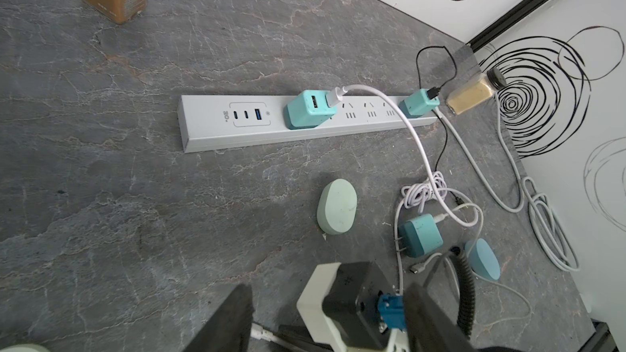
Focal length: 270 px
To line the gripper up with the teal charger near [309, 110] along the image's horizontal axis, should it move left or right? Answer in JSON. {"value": "left"}
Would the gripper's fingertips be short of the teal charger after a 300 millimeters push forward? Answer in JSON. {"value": false}
